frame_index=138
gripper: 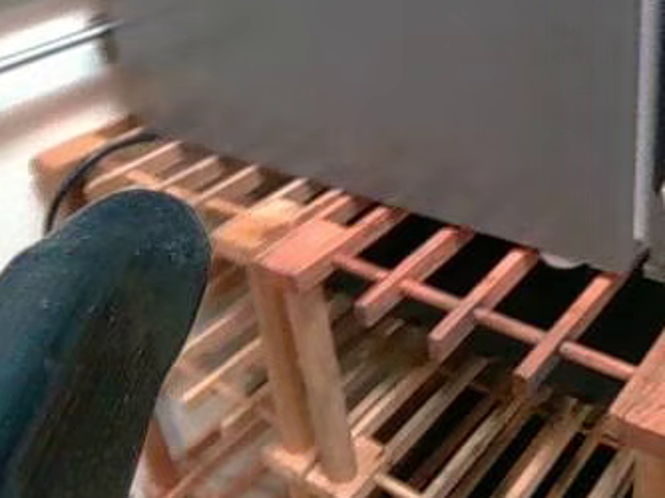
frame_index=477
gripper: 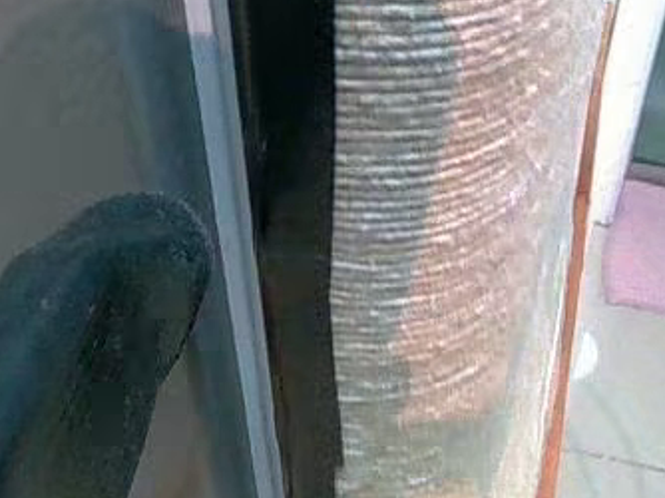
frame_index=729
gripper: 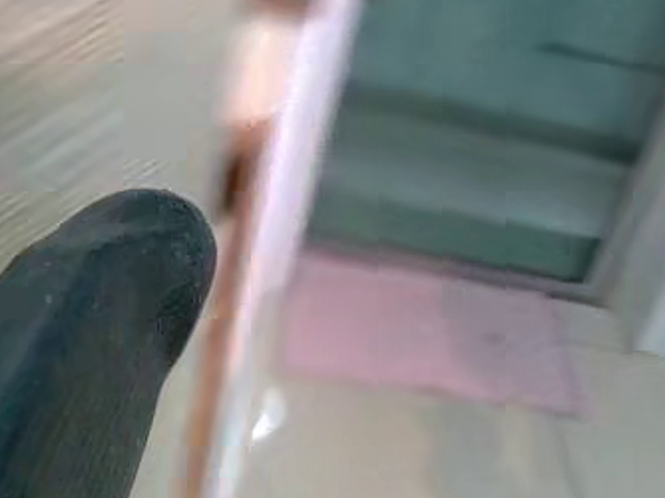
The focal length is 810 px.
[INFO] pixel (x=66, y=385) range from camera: 6.8 centimeters
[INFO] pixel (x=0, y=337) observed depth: 6.8 centimeters
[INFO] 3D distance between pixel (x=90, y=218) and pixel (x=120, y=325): 1.7 centimeters
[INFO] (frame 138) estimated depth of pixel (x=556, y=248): 42.0 centimeters
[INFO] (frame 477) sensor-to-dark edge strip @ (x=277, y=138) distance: 9.2 centimeters
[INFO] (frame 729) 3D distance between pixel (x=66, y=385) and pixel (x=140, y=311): 1.6 centimeters
